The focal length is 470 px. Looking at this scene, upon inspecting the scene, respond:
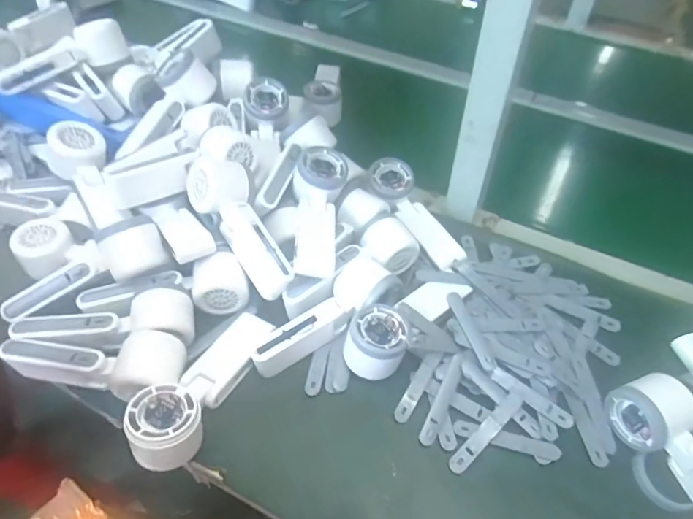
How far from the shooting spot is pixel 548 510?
38.2cm

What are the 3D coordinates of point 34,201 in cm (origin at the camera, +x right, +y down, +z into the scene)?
(-36.2, -6.6, 56.4)

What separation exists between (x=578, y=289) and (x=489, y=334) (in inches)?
5.66

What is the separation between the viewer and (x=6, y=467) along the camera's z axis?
653 mm

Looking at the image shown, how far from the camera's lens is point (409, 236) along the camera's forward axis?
1.693 ft

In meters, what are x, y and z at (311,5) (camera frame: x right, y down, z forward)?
(-0.077, -0.561, 1.083)

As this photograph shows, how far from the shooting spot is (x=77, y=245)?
535 mm

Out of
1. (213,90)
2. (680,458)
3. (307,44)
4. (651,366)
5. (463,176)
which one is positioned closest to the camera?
(680,458)

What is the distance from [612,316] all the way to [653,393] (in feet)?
0.345

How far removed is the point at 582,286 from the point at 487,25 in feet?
0.974

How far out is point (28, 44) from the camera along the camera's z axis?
2.323 ft

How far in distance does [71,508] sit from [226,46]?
91.2 cm

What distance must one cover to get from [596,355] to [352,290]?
26.2 cm

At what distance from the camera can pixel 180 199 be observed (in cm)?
55.6

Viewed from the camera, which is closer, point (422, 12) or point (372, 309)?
point (372, 309)

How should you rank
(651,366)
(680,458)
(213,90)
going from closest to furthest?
(680,458)
(651,366)
(213,90)

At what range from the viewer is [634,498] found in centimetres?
38.3

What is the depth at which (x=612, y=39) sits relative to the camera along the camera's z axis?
3.440 ft

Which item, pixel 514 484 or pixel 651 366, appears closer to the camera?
pixel 514 484

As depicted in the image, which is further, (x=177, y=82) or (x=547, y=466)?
(x=177, y=82)

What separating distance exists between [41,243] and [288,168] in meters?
0.276

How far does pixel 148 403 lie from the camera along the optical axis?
38.7 centimetres

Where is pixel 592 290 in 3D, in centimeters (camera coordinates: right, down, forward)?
(28.3, 3.7, 52.9)
